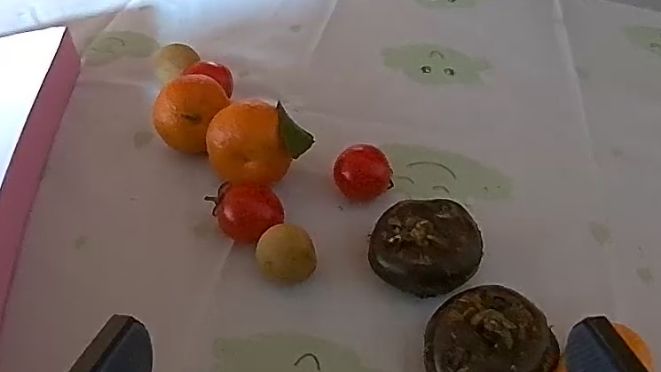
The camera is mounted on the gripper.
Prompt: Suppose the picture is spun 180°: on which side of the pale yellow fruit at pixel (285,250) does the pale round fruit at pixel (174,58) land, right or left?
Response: right

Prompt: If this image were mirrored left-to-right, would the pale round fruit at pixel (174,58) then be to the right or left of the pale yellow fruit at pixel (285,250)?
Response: right

